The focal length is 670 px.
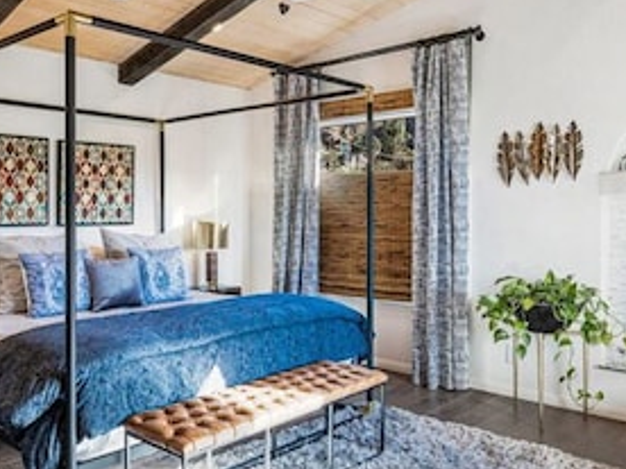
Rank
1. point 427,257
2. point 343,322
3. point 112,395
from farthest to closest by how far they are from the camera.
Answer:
point 427,257 > point 343,322 > point 112,395

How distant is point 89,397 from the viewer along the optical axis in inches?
112

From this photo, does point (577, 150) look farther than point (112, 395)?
Yes

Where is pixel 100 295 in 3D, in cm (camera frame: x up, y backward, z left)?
(-38, -413, 133)

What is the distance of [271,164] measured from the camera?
621 centimetres

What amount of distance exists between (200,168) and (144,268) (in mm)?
1891

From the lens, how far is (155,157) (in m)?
5.75

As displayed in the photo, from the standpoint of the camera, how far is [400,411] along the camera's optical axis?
439cm

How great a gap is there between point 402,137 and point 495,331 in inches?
70.0

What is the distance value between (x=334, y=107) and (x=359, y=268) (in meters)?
1.41

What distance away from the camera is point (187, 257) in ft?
19.8

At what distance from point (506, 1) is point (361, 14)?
116 cm

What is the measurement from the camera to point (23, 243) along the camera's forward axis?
14.2ft

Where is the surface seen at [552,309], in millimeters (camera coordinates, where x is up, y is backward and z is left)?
(-451, -4182, -1467)

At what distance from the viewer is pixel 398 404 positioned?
456 cm

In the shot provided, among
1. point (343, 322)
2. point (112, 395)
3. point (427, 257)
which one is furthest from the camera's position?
point (427, 257)

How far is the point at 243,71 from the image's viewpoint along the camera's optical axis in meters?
6.02

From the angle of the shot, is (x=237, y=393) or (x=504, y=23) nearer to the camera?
(x=237, y=393)

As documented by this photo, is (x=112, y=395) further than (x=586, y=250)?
No

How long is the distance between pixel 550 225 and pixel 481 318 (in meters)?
0.85

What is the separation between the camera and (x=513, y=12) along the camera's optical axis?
15.3 feet

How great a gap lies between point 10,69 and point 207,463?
3.22 m

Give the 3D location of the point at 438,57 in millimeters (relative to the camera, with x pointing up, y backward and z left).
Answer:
(1328, -4938, -934)
